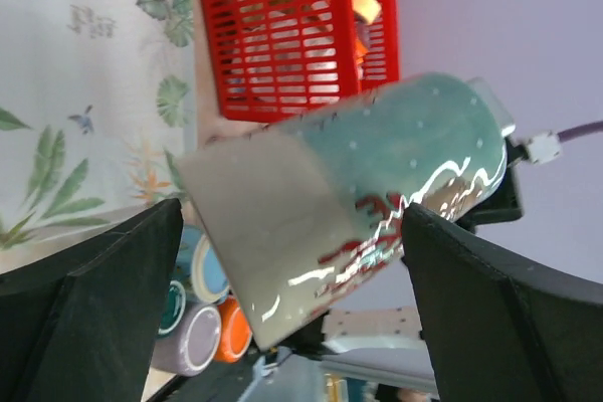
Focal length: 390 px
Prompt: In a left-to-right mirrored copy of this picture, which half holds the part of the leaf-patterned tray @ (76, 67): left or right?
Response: Right.

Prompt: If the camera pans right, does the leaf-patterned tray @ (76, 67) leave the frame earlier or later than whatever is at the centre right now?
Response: Earlier.

